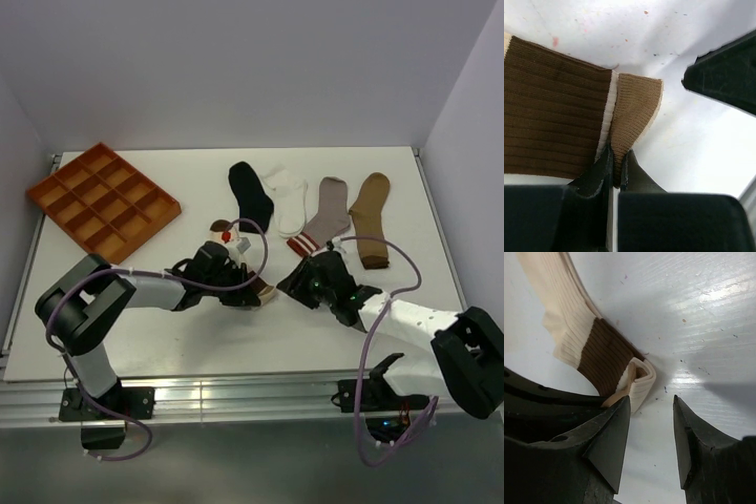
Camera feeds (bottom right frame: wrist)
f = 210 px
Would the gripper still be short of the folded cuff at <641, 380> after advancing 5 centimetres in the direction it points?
nope

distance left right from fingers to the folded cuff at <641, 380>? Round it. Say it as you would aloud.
left one centimetre

